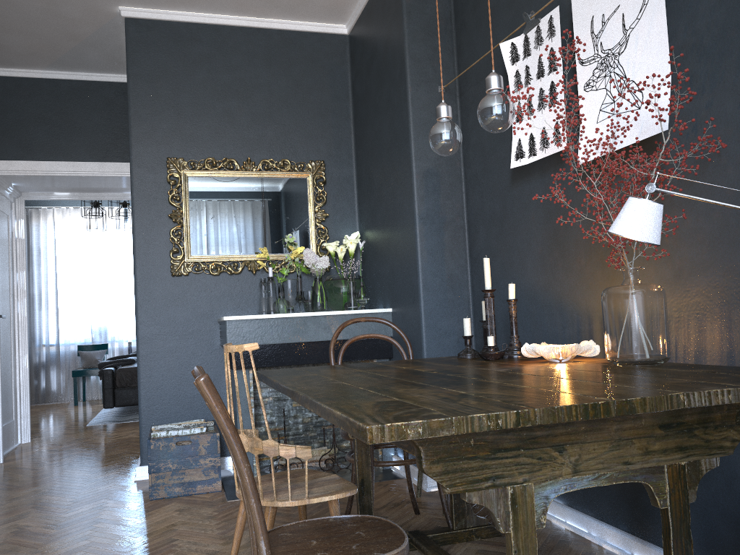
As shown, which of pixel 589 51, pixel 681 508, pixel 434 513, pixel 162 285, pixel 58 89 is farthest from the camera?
pixel 58 89

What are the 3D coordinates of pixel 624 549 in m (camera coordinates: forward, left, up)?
(2.32, -0.92, -0.95)

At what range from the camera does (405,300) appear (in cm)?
365

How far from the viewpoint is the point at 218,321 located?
406 centimetres

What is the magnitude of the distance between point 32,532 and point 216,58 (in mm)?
3029

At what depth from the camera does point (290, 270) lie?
4305 millimetres

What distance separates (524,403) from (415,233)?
2302 millimetres

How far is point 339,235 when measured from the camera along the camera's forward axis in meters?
4.45

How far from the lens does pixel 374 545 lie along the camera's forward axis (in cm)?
142

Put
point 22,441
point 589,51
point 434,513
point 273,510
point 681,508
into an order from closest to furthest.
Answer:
point 681,508, point 273,510, point 589,51, point 434,513, point 22,441

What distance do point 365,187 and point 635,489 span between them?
2.65m

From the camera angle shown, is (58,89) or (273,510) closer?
(273,510)

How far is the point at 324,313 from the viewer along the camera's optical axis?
3.76m

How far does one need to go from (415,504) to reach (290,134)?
2.63 metres

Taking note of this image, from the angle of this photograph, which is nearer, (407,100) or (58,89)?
(407,100)

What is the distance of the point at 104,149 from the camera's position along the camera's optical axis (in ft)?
16.8

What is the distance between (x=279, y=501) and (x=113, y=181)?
14.4 ft

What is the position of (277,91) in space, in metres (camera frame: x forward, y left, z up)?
(4.40, 0.64, 1.35)

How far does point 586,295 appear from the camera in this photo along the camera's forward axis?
8.27 feet

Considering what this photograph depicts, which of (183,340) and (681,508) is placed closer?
(681,508)

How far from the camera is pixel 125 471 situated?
423 centimetres

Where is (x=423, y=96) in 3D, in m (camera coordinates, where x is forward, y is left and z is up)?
(3.50, -0.29, 1.05)

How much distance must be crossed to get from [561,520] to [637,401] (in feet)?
5.58
